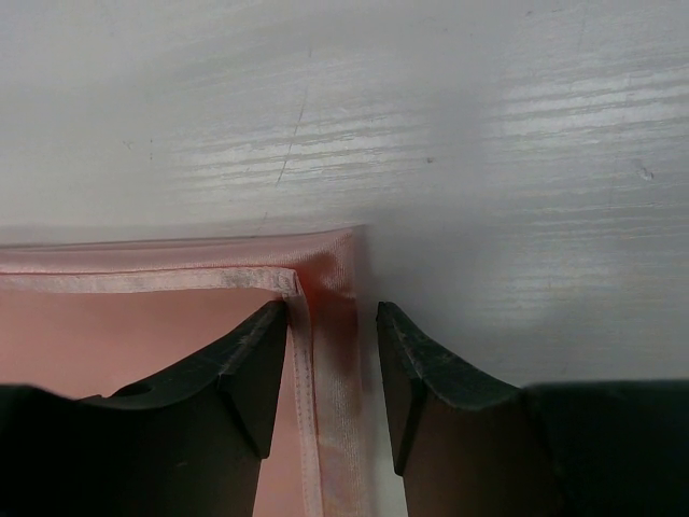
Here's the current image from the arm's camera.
In the actual world, the spot at (661, 189) is how far from the spot at (652, 122)?

Roughly 1.9 centimetres

Between the spot at (47, 120) and the spot at (314, 355), how far is it?

Roughly 13.7 centimetres

How far away from the viewer does the spot at (419, 136) sit?

Roughly 13.1 centimetres

